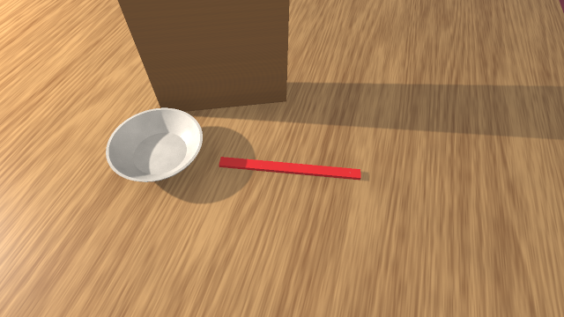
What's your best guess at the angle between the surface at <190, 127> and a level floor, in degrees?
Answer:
49°
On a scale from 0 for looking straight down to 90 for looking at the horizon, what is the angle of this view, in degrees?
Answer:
36°
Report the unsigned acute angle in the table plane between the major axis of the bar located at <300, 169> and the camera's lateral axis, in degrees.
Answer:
6°
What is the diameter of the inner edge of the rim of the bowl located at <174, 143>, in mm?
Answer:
99 mm
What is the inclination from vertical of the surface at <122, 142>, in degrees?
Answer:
44°
